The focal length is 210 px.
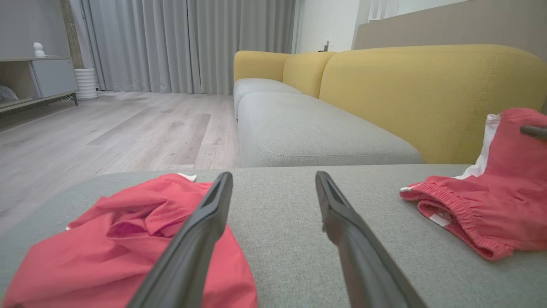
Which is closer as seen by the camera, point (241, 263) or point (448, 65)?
point (241, 263)

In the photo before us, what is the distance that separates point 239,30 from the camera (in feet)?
10.178

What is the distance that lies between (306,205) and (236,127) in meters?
1.655

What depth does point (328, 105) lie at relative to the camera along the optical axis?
120.4 centimetres

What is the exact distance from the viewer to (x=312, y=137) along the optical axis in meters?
0.646

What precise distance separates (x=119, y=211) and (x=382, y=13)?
80.74 inches

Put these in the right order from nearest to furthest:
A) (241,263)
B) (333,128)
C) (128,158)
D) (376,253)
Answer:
(376,253)
(241,263)
(333,128)
(128,158)

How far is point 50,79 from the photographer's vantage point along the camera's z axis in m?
1.779

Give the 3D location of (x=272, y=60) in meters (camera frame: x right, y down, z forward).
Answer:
(-0.016, -1.266, 2.553)

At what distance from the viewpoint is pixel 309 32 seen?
258.9 cm

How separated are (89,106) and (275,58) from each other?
2.142m

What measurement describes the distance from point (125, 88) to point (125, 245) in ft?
12.629

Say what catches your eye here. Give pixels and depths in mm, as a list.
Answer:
- yellow backrest (427, 94): 712 mm
- wooden floor (107, 128): 1588 mm

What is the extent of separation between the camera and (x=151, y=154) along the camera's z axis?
1.257m

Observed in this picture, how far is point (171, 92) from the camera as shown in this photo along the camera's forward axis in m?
3.285

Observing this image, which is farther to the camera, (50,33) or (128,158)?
(50,33)

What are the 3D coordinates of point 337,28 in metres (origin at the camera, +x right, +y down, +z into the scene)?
(0.591, -1.256, 1.911)

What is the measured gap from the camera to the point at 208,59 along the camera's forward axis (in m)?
3.184
